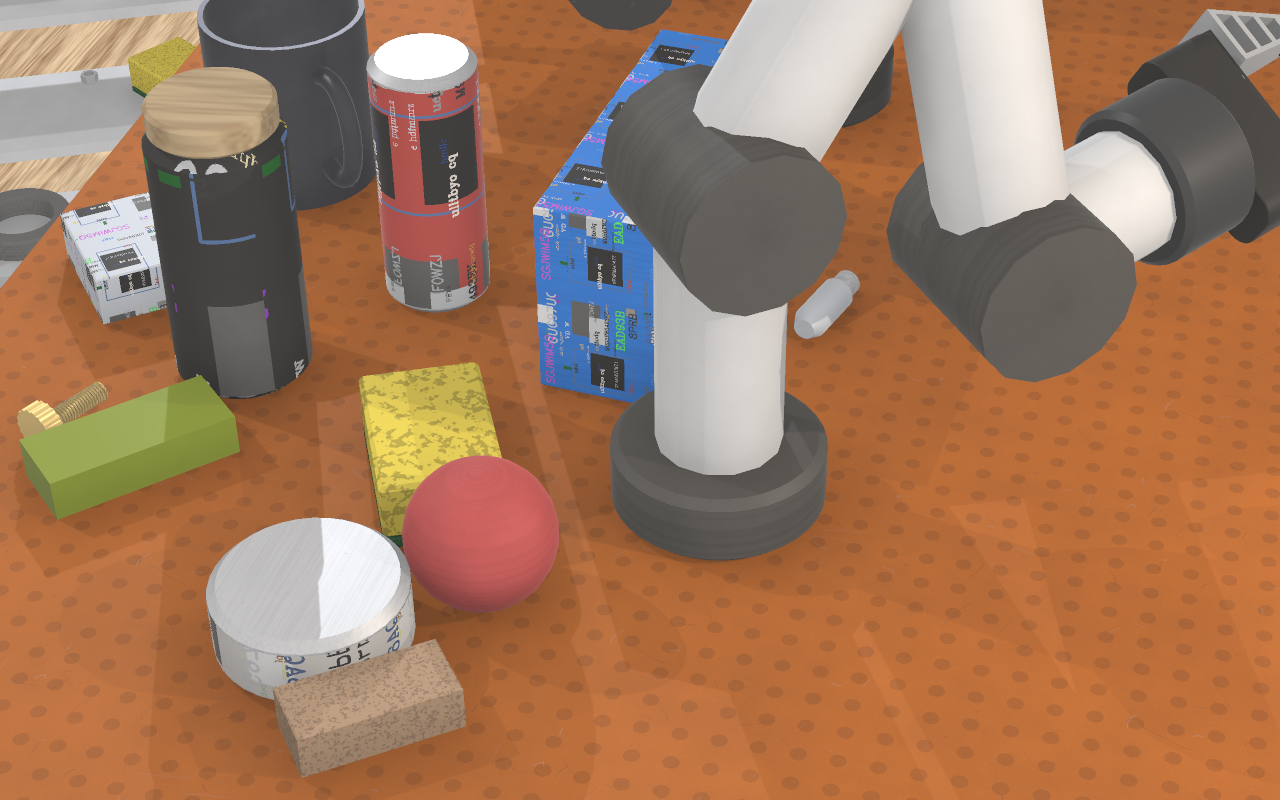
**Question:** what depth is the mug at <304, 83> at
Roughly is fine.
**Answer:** ~49 inches.

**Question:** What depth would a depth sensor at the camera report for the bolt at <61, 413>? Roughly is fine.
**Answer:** ~44 inches.

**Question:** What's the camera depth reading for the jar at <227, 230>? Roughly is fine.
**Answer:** ~42 inches.

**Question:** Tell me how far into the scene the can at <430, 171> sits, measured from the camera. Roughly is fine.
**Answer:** ~45 inches.

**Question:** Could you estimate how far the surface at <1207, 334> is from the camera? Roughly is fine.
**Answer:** ~46 inches.

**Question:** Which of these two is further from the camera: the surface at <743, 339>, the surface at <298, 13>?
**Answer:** The surface at <298, 13>.

